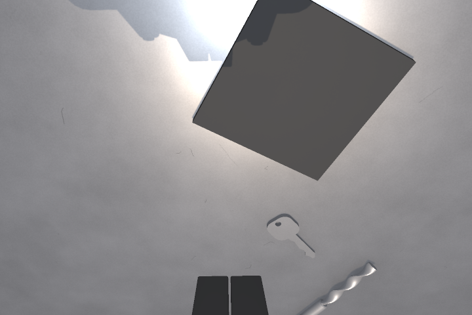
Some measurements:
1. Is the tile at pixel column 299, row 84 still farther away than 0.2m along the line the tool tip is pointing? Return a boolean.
False
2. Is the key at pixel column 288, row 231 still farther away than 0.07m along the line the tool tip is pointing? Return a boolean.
True
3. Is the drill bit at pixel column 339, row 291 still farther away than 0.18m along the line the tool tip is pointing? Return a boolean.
False
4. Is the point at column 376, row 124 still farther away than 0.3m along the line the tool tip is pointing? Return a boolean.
False
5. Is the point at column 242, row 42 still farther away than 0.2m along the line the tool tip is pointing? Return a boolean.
False
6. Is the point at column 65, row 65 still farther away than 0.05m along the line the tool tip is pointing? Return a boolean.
True
